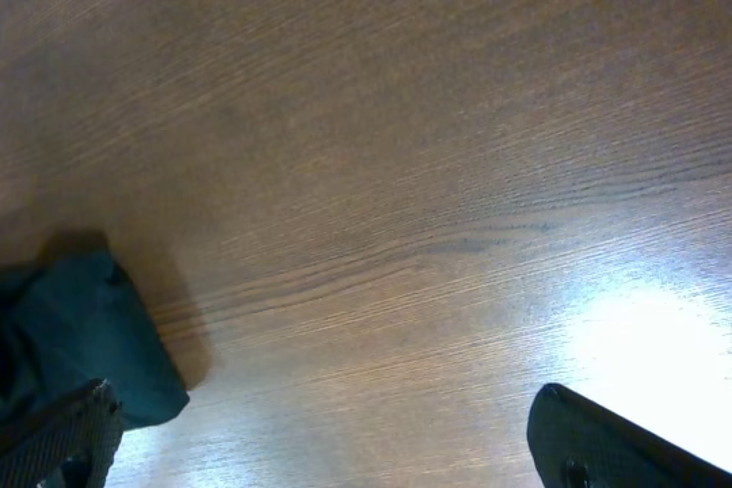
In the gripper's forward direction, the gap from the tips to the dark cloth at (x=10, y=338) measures 23.5 cm.
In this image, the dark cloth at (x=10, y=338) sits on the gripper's left.
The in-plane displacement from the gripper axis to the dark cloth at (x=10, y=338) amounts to 27.4 cm left and 16.1 cm down.
